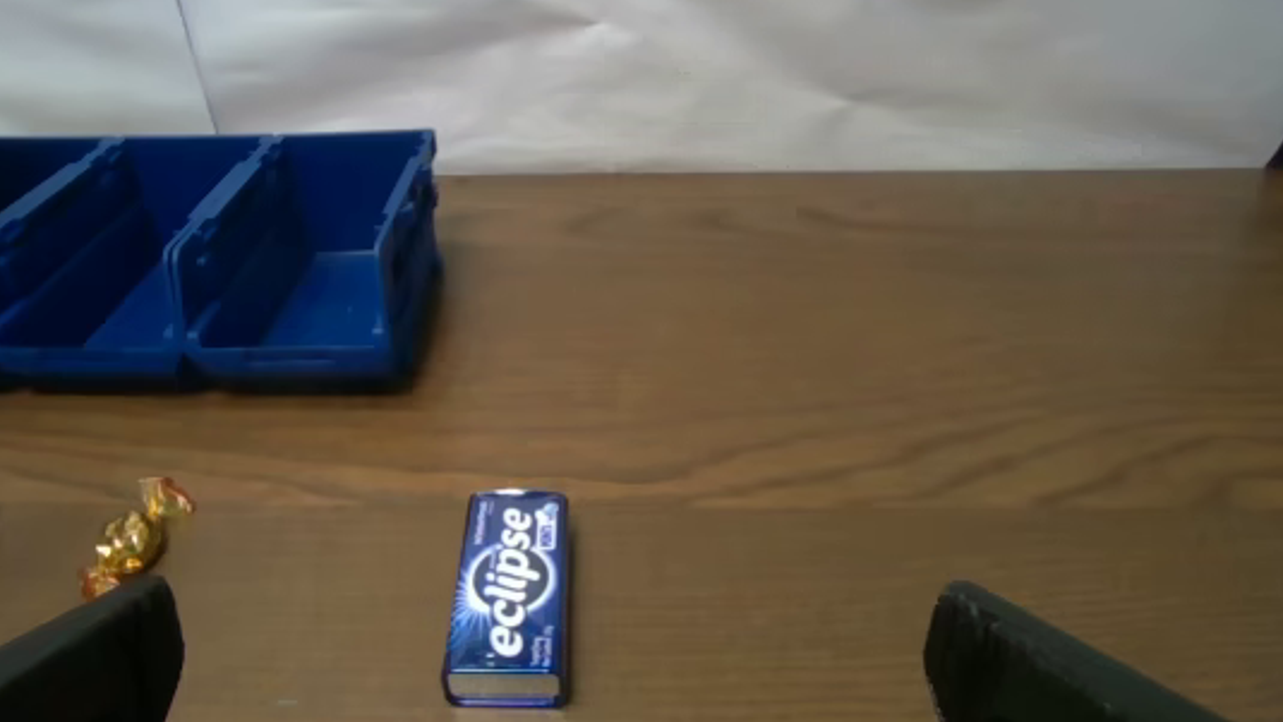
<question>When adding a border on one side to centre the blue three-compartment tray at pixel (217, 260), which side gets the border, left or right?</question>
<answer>left</answer>
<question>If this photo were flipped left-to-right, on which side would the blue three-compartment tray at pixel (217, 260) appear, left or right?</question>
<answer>right</answer>
